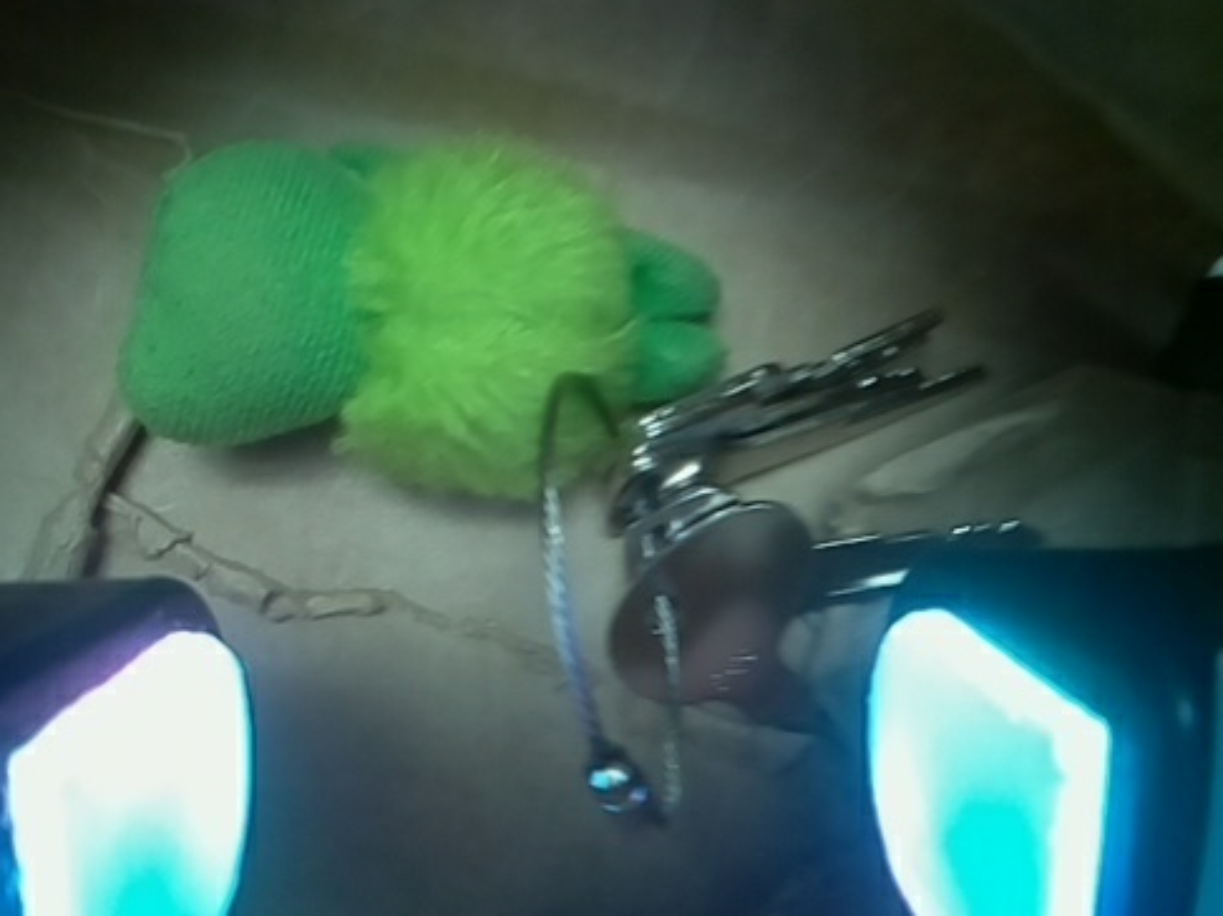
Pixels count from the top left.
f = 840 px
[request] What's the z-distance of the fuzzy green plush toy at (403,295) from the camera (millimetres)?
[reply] about 91 millimetres
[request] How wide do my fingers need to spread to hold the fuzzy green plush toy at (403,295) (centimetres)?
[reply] about 4 centimetres
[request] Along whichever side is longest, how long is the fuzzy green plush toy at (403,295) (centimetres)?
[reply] about 7 centimetres
